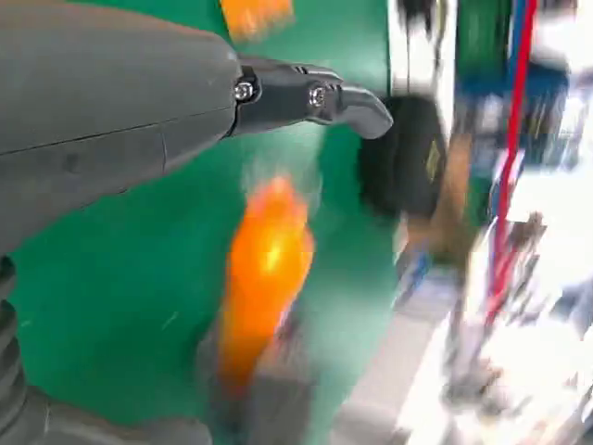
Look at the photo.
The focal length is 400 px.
How far is the surface at [186, 375] from me, looking through this camera?
(a) 85.4 cm
(b) 20.5 cm
(c) 41.9 cm
(c)
How far is the surface at [191, 335] from me, looking through this camera?
(a) 41.7 cm
(b) 73.0 cm
(a)
How far is the surface at [305, 174] from me, looking through this camera?
(a) 30.2 cm
(b) 58.2 cm
(b)
How far is the surface at [296, 172] from me, looking through this camera?
(a) 27.2 cm
(b) 56.0 cm
(b)
What's the as-the-crow-flies distance from the surface at [296, 172] to the surface at [191, 335]?
(a) 12.2 cm
(b) 26.1 cm
(b)
If you stretched a string from the surface at [186, 375] straight to the surface at [305, 174], how long would it be?
(a) 21.5 cm
(b) 31.2 cm
(b)
